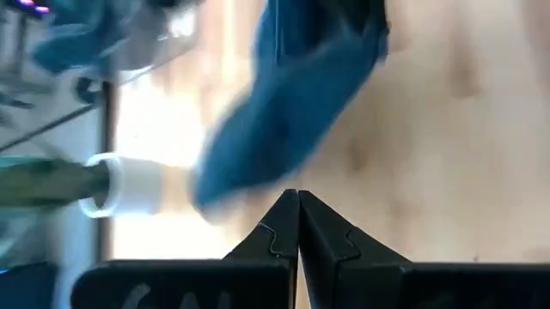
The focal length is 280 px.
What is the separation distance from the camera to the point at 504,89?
22.5 cm

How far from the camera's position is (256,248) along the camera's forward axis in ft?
0.21

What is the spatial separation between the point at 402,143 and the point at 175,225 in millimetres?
339

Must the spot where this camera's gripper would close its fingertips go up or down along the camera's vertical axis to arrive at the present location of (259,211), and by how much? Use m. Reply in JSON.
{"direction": "down", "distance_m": 0.048}

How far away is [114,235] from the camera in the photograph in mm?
515

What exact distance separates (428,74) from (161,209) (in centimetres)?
41.3

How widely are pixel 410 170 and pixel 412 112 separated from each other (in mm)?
54

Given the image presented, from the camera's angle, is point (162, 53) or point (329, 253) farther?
point (162, 53)

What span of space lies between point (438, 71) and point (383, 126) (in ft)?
0.22

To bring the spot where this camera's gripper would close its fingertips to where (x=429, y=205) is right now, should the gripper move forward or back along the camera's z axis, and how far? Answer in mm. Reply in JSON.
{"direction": "forward", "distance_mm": 136}

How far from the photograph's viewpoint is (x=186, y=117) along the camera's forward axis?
1.444 ft

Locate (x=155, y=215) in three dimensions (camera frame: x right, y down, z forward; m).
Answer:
(-0.201, 0.096, 0.455)

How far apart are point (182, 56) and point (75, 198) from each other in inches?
10.54

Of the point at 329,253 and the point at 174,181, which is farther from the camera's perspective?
the point at 174,181

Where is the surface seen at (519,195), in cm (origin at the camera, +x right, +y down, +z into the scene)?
(18.7, 2.9, 21.3)

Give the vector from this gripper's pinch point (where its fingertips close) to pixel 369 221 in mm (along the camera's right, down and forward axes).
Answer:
(80, 44, 162)

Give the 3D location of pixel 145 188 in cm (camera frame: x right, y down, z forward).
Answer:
(-19.4, 4.6, 40.9)

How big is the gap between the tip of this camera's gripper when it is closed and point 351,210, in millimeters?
189

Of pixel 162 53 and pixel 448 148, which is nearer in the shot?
pixel 448 148

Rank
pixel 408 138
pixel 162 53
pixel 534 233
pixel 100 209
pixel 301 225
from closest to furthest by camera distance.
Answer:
pixel 301 225 < pixel 534 233 < pixel 408 138 < pixel 100 209 < pixel 162 53

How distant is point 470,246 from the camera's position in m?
0.23

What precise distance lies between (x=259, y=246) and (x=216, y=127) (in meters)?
0.35

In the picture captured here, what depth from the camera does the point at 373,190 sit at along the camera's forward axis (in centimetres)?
27.3

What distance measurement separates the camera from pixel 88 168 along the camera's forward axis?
376mm

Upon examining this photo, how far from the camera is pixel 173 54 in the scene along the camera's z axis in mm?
477

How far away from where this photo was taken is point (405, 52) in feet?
0.89

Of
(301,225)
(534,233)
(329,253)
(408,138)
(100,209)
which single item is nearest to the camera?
(329,253)
